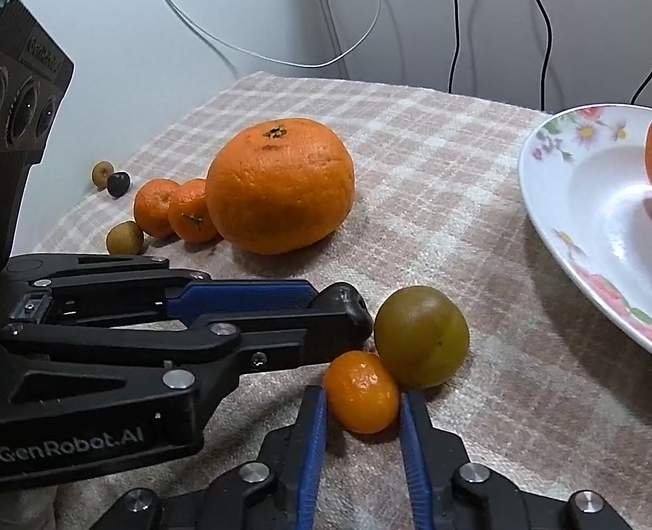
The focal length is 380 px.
The distance of the small orange fruit located at (361, 392) from point (271, 380) is about 0.045 m.
Ranking point (191, 366) and the small orange fruit located at (361, 392) by depth, the farther comes out as the small orange fruit located at (361, 392).
Point (194, 441) lies at roughly 0.073 m from the camera.
Of point (297, 312) and point (271, 380), the shallower in depth is point (297, 312).
The estimated depth of point (396, 313) from the camera is 0.119 m.
The 3D distance between point (194, 441) and point (297, 312) comes to 0.057 m.
The camera is separated from point (578, 216) by 0.139 m.
